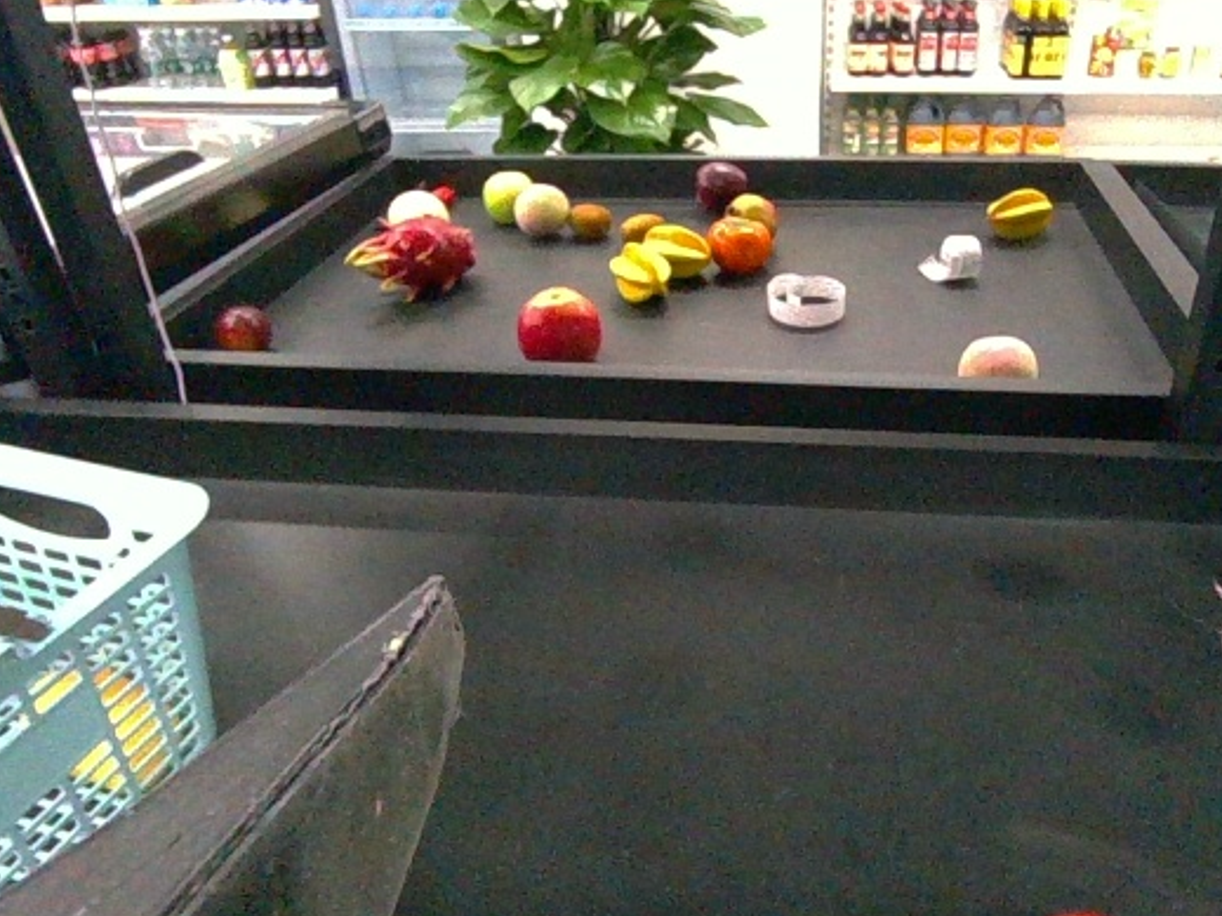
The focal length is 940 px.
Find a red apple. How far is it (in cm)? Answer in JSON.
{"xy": [559, 319], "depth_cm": 102.9}
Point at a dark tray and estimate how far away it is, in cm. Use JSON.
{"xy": [851, 686], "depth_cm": 64.9}
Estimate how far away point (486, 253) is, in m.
1.333
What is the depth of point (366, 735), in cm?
7.8
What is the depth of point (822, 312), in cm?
112.7
